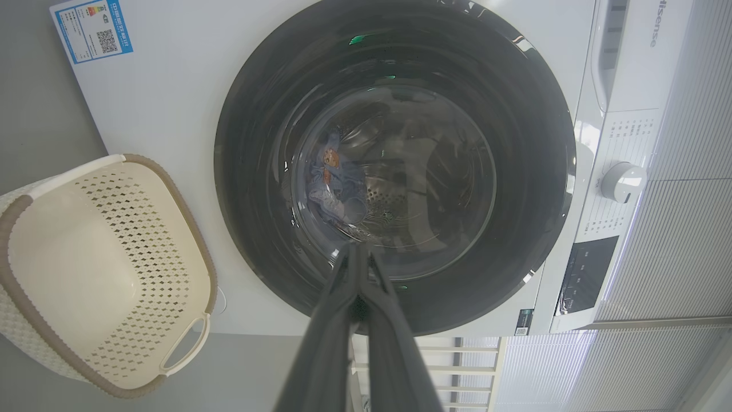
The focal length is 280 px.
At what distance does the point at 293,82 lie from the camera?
1.118 ft

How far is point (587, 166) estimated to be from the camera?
385 millimetres

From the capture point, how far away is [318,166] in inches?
18.53

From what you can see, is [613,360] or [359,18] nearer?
[359,18]

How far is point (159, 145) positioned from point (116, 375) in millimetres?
331

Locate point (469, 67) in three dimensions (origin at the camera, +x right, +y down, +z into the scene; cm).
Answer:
(12.0, -17.9, 32.5)

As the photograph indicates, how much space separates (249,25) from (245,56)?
0.036 m

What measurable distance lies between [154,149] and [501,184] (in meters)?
0.517

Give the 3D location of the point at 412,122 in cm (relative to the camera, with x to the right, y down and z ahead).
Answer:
(6.6, -14.2, 40.5)

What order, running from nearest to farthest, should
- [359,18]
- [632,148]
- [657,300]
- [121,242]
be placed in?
[359,18], [632,148], [121,242], [657,300]

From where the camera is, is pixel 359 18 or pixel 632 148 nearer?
pixel 359 18

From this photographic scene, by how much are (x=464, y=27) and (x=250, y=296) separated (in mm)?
536

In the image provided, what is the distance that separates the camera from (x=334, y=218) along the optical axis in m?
0.537

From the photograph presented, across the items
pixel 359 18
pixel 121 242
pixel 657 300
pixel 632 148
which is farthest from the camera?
pixel 657 300

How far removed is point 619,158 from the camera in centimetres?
38.1

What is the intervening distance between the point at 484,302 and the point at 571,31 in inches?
14.88

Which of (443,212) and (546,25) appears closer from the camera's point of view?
(546,25)

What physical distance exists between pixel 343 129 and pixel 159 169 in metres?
0.276

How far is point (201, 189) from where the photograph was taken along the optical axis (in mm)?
441

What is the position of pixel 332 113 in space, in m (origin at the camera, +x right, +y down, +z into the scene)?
(-0.049, -0.150, 0.394)

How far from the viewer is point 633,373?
2.630 feet

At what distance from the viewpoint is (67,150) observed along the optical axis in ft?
1.272

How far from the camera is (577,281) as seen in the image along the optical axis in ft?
1.538
